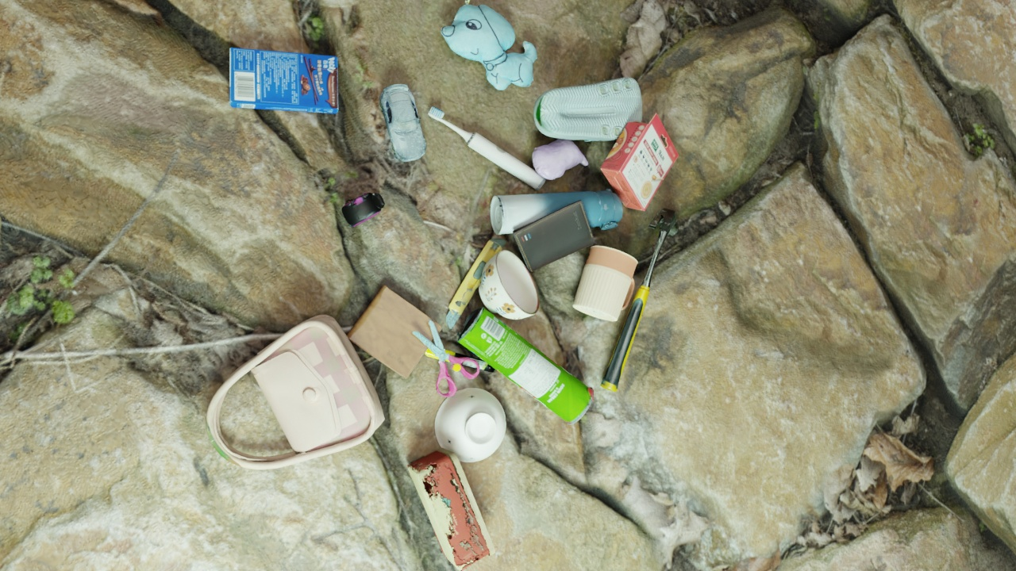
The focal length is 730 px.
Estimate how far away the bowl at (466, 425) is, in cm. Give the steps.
Edges: (470, 387), (470, 462)
Actual size parallel to the image plane ≈ 11.7 cm
Size in the image = 462 - 387 = 75 px
Depth = focal length * actual size / size in the image = 730 * 11.7 / 75 = 113.9 cm
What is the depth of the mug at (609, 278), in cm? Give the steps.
Edges: (617, 249), (597, 318)
Actual size parallel to the image plane ≈ 12.1 cm
Size in the image = sqrt((617 - 597)^2 + (318 - 249)^2) = 72 px
Depth = focal length * actual size / size in the image = 730 * 12.1 / 72 = 122.7 cm
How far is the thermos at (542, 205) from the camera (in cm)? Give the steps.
Edges: (489, 216), (623, 208)
Actual size parallel to the image plane ≈ 22.2 cm
Size in the image = sqrt((623 - 489)^2 + (216 - 208)^2) = 134 px
Depth = focal length * actual size / size in the image = 730 * 22.2 / 134 = 120.9 cm
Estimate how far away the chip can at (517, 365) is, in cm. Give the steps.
Edges: (467, 322), (585, 412)
Actual size parallel to the image plane ≈ 23.8 cm
Size in the image = sqrt((585 - 467)^2 + (412 - 322)^2) = 148 px
Depth = focal length * actual size / size in the image = 730 * 23.8 / 148 = 117.4 cm
